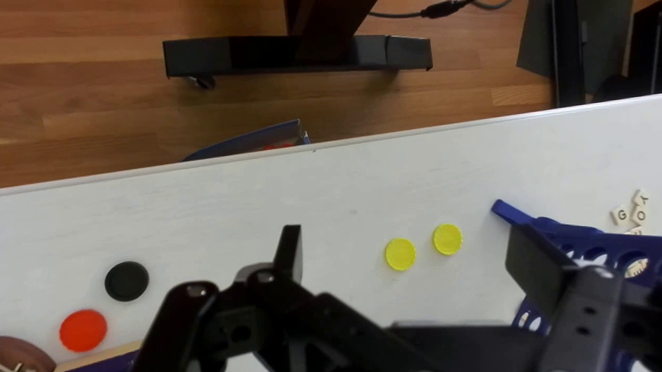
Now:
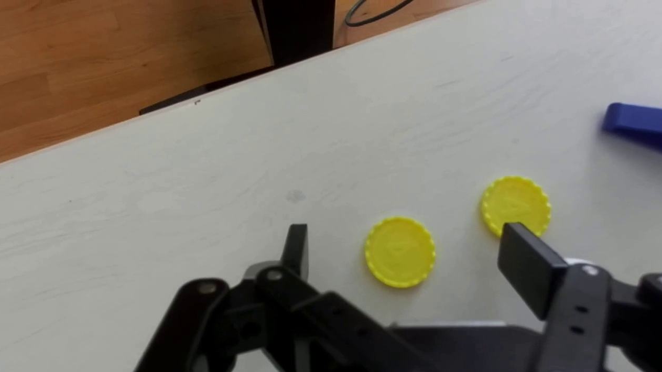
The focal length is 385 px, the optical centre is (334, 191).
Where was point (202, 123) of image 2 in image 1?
[316, 164]
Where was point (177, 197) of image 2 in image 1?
[299, 200]
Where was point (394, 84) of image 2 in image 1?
[413, 164]
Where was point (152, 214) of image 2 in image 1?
[286, 207]
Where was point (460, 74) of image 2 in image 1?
[445, 166]
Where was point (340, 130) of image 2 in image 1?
[382, 182]
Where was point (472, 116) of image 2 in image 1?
[444, 189]
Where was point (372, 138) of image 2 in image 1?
[396, 190]
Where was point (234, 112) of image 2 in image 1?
[333, 161]
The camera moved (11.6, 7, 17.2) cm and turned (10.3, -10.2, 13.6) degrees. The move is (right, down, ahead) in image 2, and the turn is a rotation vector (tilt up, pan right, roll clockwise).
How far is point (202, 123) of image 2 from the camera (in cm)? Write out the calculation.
Same point in image 1: (316, 164)
Lens distortion: small
With the camera's turn undone = (316, 164) rotated by (-10.3, 10.2, -13.6) degrees = (387, 230)
Disparity in x = 387 − 202 = 185 px
Pixels from centre = 387 − 334 = 53 px
Depth = (focal length × move right − pixels from centre × move ahead) ÷ disparity = (385 × 11.6 − 53 × 17.2) ÷ 185 = (4466 − 911.6) ÷ 185 = 3554.4 ÷ 185 = 19.2 cm
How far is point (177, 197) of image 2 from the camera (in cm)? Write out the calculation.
Same point in image 1: (299, 200)
Lens distortion: small
With the camera's turn undone = (299, 200) rotated by (-10.3, 10.2, -13.6) degrees = (379, 270)
Disparity in x = 379 − 177 = 202 px
Pixels from centre = 379 − 334 = 45 px
Depth = (focal length × move right − pixels from centre × move ahead) ÷ disparity = (385 × 11.6 − 45 × 17.2) ÷ 202 = (4466 − 774) ÷ 202 = 3692 ÷ 202 = 18.3 cm
